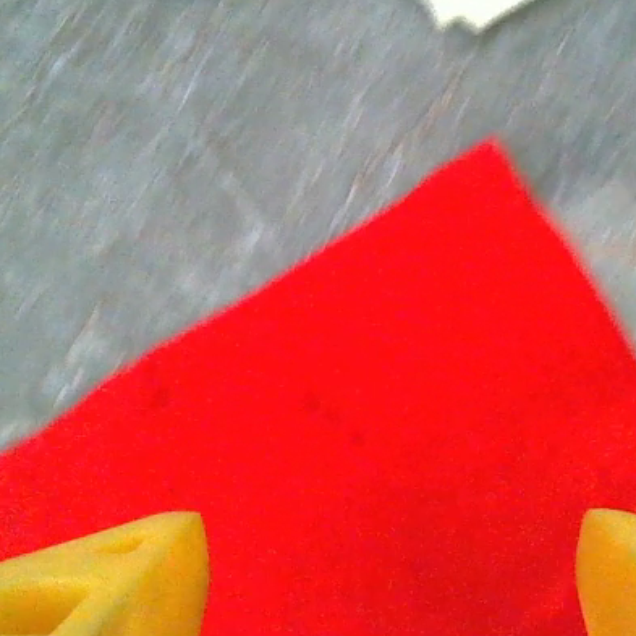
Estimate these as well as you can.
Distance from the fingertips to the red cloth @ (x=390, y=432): 0.077 meters.
